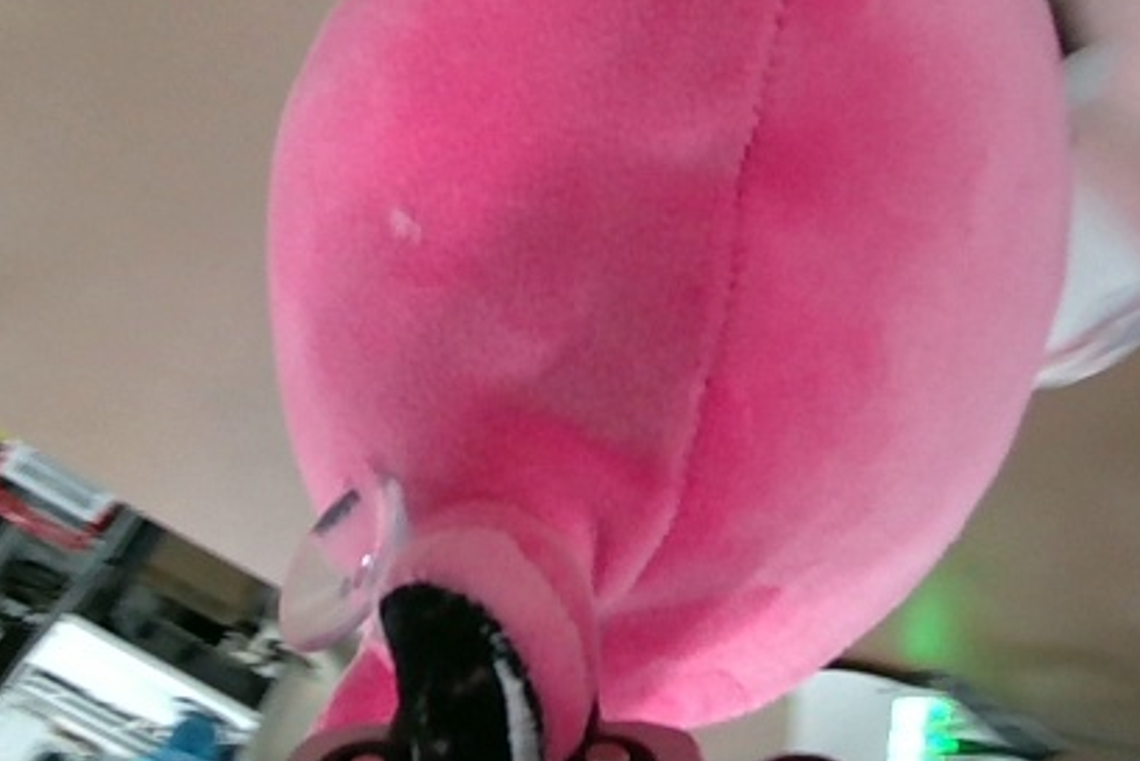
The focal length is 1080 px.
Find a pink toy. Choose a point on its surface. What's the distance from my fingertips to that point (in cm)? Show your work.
Where the fingertips would meet: at (510, 673), depth ≈ 16.4 cm
Pink toy: at (670, 193), depth ≈ 14.2 cm
Forward = object depth - fingertip depth = 14.2 - 16.4 = -2.2 cm
Right of the fingertips ≈ 2.3 cm
Down from the fingertips ≈ -7.1 cm
Total distance = √(forward² + right² + down²) = √((-2.2)² + 2.3² + (-7.1)²) = 7.8 cm
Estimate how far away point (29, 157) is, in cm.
83.2
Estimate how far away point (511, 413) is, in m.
0.143
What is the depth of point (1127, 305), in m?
0.359
